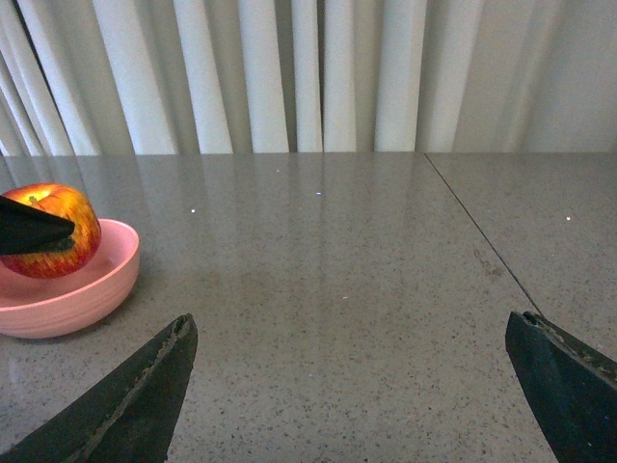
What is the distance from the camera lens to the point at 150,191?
57.7cm

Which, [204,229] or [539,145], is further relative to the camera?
[539,145]

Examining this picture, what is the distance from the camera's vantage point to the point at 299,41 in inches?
24.72

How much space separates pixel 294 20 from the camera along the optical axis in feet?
2.018

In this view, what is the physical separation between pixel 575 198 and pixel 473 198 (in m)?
0.141

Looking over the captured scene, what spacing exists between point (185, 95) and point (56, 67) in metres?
0.214

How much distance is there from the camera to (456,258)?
1.344 feet

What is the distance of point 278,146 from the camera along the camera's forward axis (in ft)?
2.385

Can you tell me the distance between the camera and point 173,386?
0.280 feet

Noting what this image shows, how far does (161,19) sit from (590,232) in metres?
0.705

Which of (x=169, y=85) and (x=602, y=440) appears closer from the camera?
(x=602, y=440)

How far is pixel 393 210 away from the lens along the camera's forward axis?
1.665 ft

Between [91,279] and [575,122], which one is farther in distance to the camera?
[575,122]

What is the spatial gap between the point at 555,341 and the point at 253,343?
25.5cm

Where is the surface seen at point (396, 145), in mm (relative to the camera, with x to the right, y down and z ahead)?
(164, -170, 718)

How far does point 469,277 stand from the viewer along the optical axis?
379mm

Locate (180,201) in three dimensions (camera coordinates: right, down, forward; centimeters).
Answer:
(-18.3, -5.0, 54.6)

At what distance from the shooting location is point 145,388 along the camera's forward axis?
74 millimetres

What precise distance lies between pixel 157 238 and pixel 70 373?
197 millimetres

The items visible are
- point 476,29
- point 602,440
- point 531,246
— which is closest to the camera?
point 602,440

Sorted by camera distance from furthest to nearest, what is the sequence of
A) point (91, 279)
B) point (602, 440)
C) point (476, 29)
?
point (476, 29)
point (91, 279)
point (602, 440)

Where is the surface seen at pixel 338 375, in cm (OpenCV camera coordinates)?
(2.2, 10.2, 27.9)

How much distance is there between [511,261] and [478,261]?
1.36 inches
